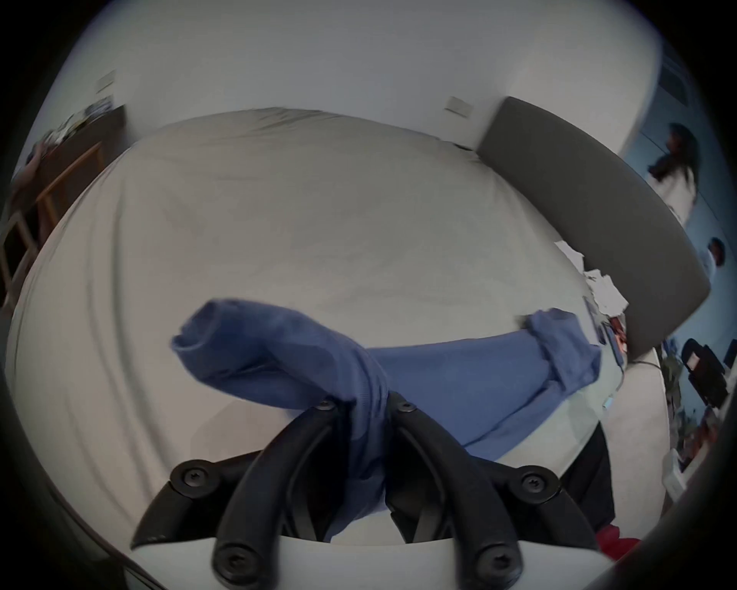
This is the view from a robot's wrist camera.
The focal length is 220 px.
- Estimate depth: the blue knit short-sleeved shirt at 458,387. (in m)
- It's 0.203m away.
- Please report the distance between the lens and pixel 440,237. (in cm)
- 38.0cm, roughly.
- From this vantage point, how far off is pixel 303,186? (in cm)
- Close to 36.7cm.
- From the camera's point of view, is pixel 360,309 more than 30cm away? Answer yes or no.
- no
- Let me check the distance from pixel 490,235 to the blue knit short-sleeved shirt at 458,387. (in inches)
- Approximately 15.4in.
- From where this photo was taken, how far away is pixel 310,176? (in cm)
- Close to 39.7cm.
